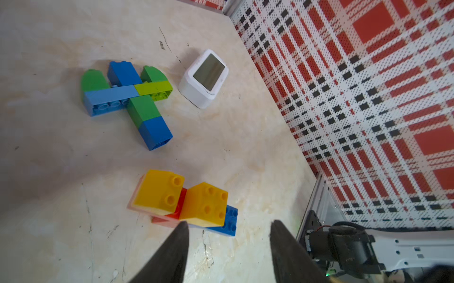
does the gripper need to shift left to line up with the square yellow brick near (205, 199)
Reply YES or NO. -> YES
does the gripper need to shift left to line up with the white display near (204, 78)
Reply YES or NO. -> YES
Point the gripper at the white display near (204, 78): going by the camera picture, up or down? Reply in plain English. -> Head up to aim at the white display near (204, 78).
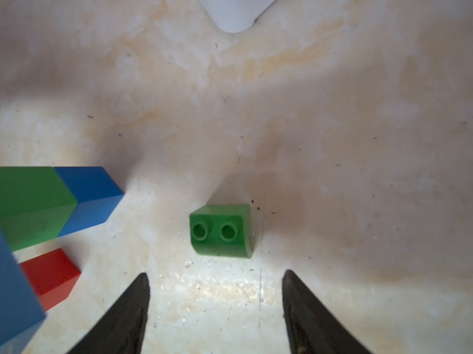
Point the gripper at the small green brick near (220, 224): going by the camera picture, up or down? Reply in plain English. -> Head up to aim at the small green brick near (220, 224).
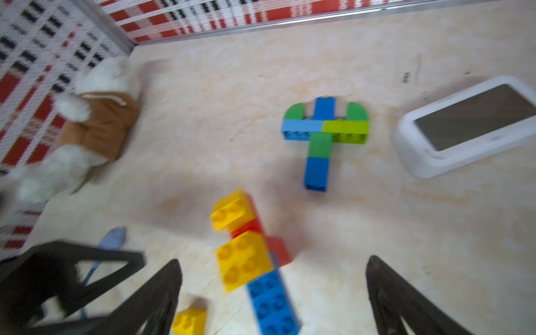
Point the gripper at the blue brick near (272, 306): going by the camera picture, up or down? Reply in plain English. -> Head down to aim at the blue brick near (272, 306).
